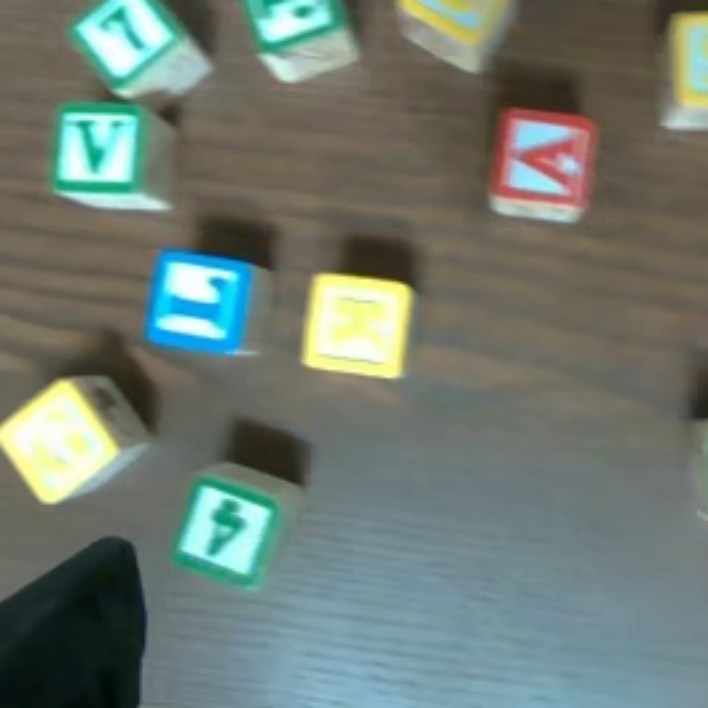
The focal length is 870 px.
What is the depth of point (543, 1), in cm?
31.4
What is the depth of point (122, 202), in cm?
30.3
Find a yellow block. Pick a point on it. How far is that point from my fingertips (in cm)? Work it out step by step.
Where the fingertips would meet: at (436, 591), depth ≈ 9.5 cm
Yellow block: at (360, 307), depth ≈ 27.8 cm
Forward = object depth − fingertip depth = 27.8 − 9.5 = 18.3 cm
Right of the fingertips ≈ -2.6 cm
Down from the fingertips ≈ -2.6 cm
Straight-line distance = √(forward² + right² + down²) = √(18.3² + (-2.6)² + (-2.6)²) = 18.7 cm
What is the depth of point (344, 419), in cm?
30.5
